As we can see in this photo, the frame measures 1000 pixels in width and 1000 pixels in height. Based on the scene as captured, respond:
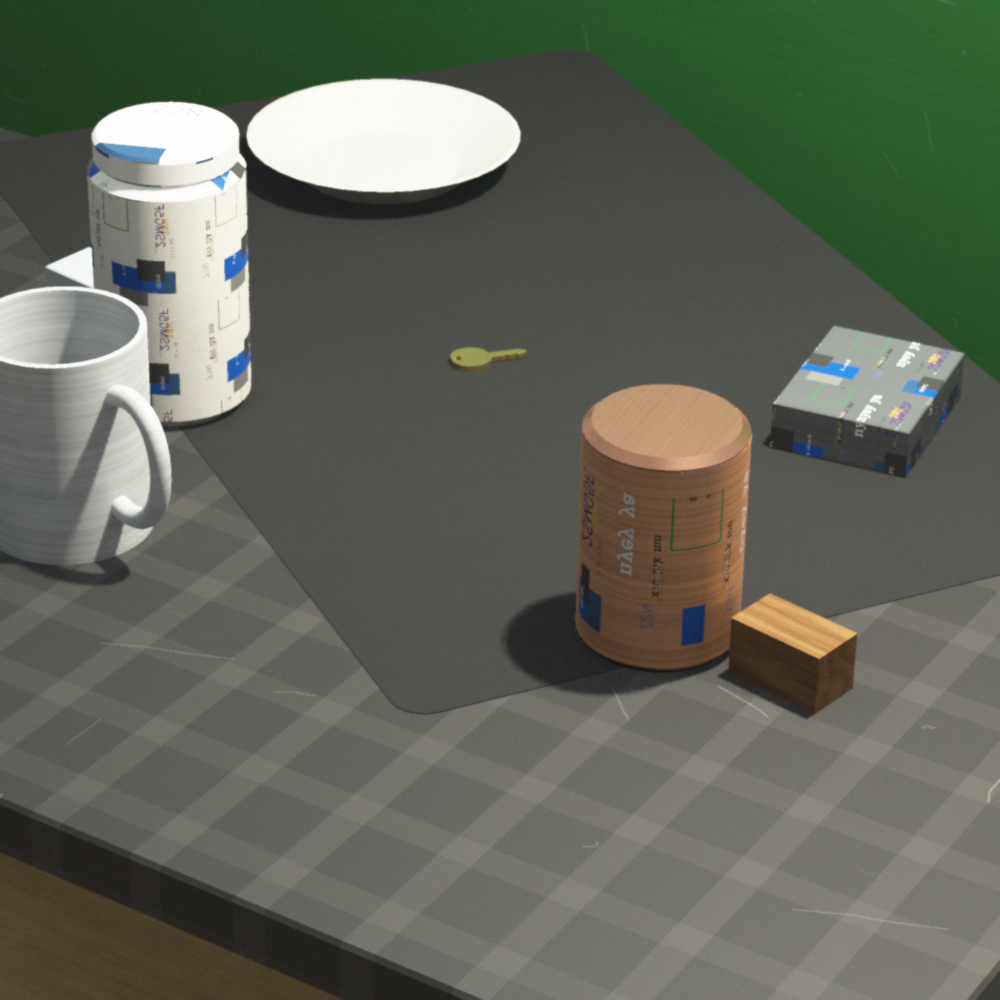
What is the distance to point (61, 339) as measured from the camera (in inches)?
61.33

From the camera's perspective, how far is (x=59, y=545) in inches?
60.03

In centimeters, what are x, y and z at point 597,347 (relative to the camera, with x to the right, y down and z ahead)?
(5.1, -8.0, 172.5)

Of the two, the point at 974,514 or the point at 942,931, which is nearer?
the point at 942,931

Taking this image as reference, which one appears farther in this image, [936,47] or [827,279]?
[936,47]

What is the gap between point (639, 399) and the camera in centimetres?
144.7

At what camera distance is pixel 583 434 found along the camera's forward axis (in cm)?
142.8

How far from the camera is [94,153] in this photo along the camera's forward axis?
159.1cm

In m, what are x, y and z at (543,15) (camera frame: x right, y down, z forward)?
(0.028, -0.315, 2.134)

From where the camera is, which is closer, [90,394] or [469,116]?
[90,394]

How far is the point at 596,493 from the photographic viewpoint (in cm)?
142.5

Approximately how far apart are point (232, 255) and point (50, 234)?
253 mm

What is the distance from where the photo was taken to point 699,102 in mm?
2097

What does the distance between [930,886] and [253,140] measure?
0.741 m

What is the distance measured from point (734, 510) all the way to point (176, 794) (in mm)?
271

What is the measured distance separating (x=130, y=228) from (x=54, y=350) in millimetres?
73

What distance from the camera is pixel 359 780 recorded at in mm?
1385
